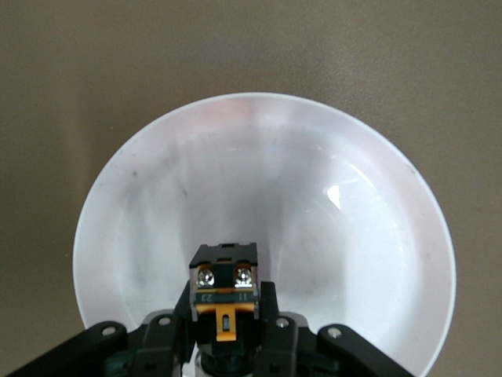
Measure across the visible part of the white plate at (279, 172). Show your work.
True size ≈ 17.4 cm
Edge pixels: (88, 196), (452, 250)
Apparent size = sqrt((452 - 88)^2 + (250 - 196)^2) = 368 px
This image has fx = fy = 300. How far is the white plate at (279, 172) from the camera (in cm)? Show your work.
Distance = focal length * true size / apparent size = 300 * 17.4 / 368 = 14.2 cm
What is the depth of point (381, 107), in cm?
14.5
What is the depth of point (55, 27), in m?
0.152
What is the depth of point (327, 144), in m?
0.141
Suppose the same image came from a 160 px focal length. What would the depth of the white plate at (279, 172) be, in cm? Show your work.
Distance = focal length * true size / apparent size = 160 * 17.4 / 368 = 7.6 cm
